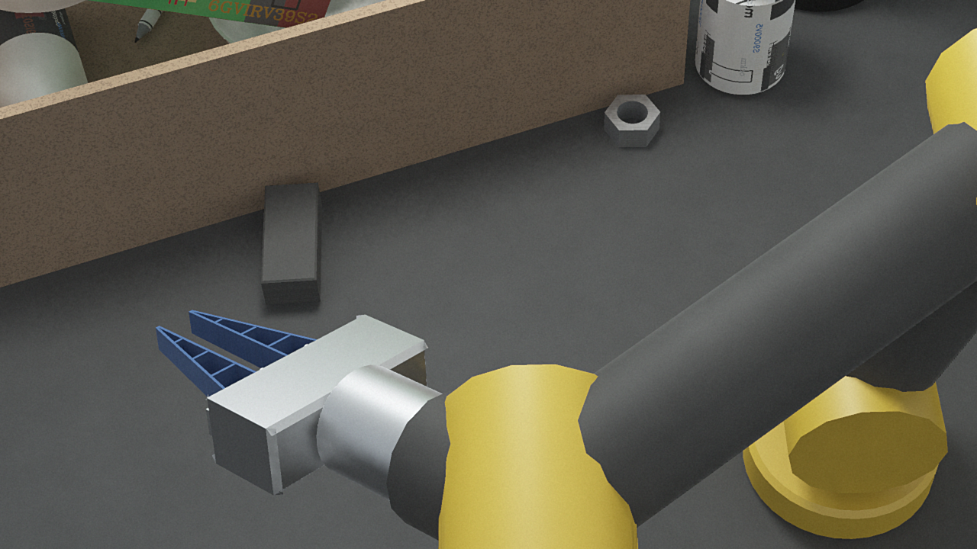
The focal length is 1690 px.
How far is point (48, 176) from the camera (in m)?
1.218
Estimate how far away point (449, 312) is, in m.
1.257
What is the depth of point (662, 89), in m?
1.387
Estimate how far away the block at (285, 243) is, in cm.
128.2
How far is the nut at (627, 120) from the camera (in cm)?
132.1
